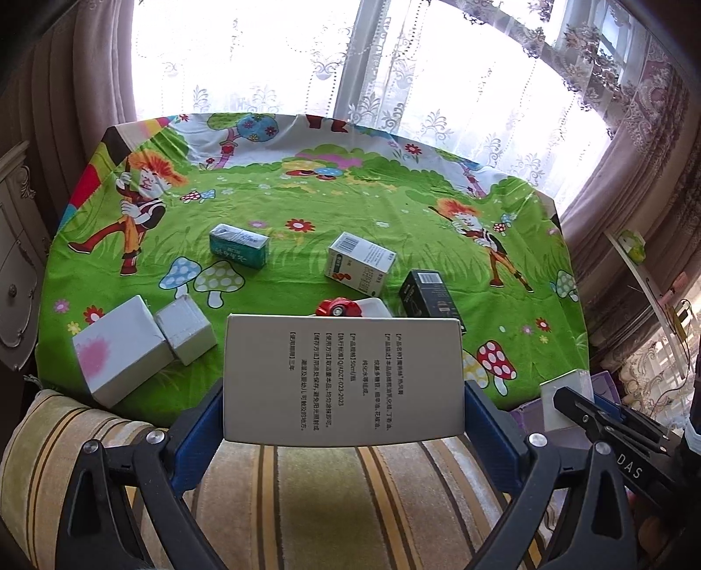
Could you estimate how far the cream barcode carton at (356,262) is from the camera? Use inches. Just the number.
Answer:
10.9
Could you estimate how far the striped fringed cushion at (410,505) is from the camera? Use inches. Just the number.
Answer:
4.6
The cream barcode carton at (356,262): how wide? Use inches. Just the number.
Answer:
2.6
Distance between the cream barcode carton at (356,262) and the striped fringed cushion at (410,505) please
Use inches. Just the number.
Answer:
8.8
